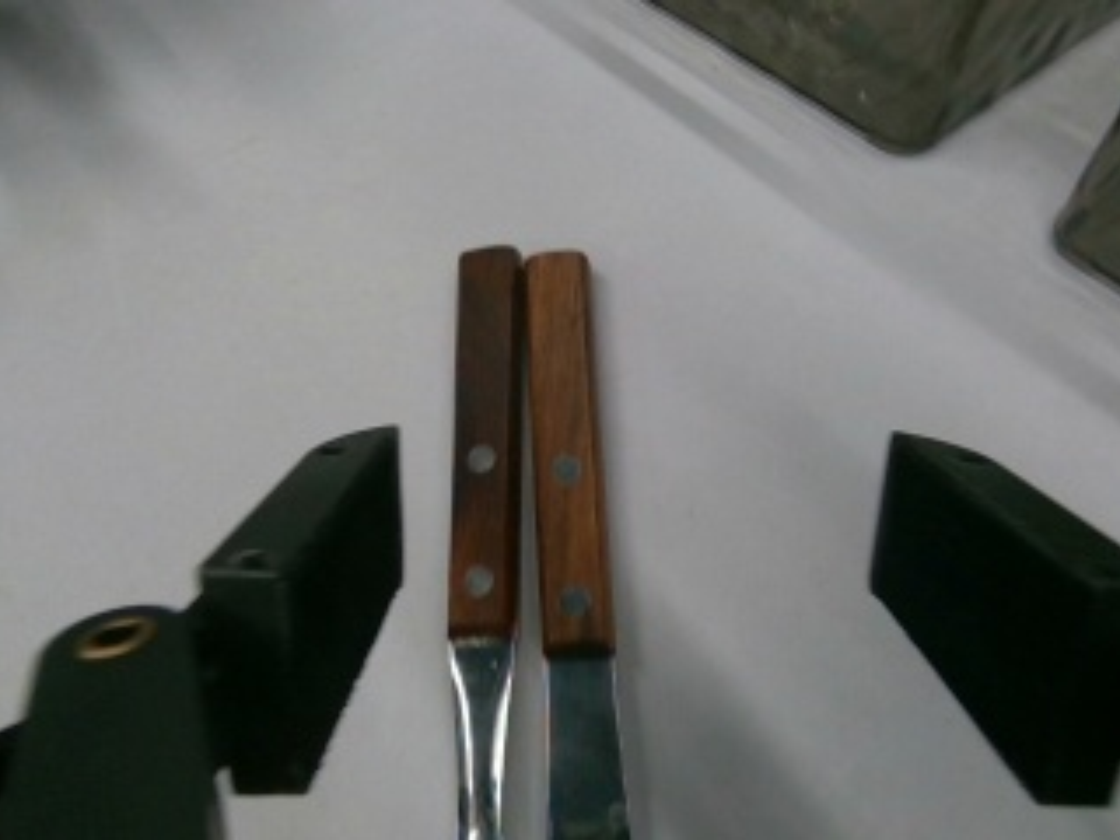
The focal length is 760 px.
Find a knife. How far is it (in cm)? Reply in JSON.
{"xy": [586, 778], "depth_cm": 13.0}
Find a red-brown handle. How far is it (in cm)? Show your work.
Position in the image: (561, 341)
Opposite edges: (535, 456), (601, 451)
Size in pixels = √((601 - 535)² + (456 - 451)²) = 66 px
Real size ≈ 1.4 cm
Distance from the camera = focal length × real size / size in pixels = 760 × 1.4 / 66 = 16.1 cm
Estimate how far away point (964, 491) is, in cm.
8.1
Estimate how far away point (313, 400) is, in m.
0.184
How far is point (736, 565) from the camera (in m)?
0.151
